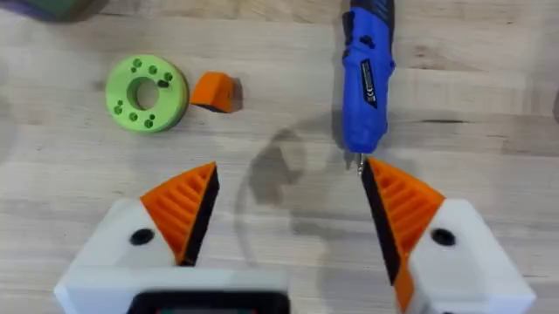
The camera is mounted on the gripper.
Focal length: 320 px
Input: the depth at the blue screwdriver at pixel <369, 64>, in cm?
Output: That's 32.5 centimeters.
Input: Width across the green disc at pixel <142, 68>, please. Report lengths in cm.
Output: Somewhere near 9.1 centimeters.
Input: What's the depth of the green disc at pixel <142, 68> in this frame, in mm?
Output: 356 millimeters, roughly.
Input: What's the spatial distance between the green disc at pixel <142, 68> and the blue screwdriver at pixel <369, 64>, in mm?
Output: Looks like 247 millimeters.
